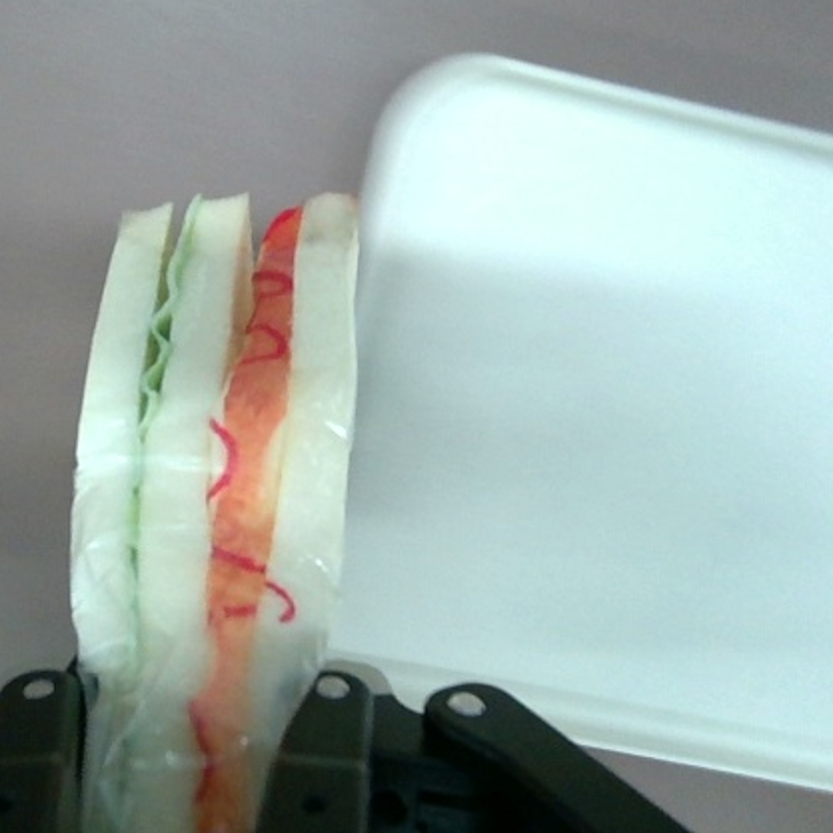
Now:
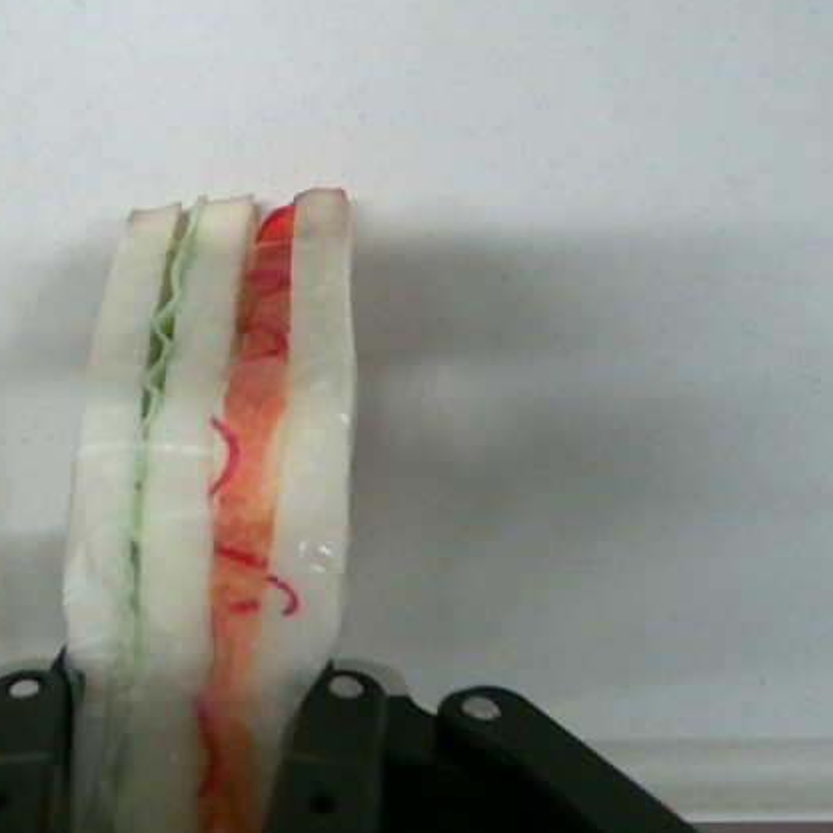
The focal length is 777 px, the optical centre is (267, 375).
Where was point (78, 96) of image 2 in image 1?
[470, 254]
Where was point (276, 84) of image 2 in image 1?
[588, 274]
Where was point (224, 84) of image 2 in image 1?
[558, 267]
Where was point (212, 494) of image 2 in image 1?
moved
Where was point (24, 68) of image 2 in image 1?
[444, 230]
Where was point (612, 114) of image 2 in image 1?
[773, 334]
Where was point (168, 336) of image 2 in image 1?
moved
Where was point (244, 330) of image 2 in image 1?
moved
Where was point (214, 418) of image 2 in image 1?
moved
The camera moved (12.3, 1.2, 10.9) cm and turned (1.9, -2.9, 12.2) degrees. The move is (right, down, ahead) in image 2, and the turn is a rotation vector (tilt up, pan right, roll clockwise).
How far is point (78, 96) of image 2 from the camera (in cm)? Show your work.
Same point in image 1: (470, 254)
Lens distortion: small
Corrected for the turn = (470, 254) rotated by (-1.9, 2.9, -12.2) degrees = (483, 234)
Shift in x = 483 - 78 = 405 px
Pixels from centre = 483 - 267 = 216 px
Depth = (focal length × move right - pixels from centre × move ahead) / shift = (777 × 12.3 - 216 × 10.9) / 405 = (9557.1 - 2354.4) / 405 = 7202.7 / 405 = 17.8 cm
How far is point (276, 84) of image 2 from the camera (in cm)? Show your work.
Same point in image 1: (588, 274)
Lens distortion: small
Corrected for the turn = (588, 274) rotated by (-1.9, 2.9, -12.2) degrees = (606, 227)
Shift in x = 606 - 276 = 330 px
Pixels from centre = 606 - 267 = 339 px
Depth = (focal length × move right - pixels from centre × move ahead) / shift = (777 × 12.3 - 339 × 10.9) / 330 = (9557.1 - 3695.1) / 330 = 5862 / 330 = 17.8 cm
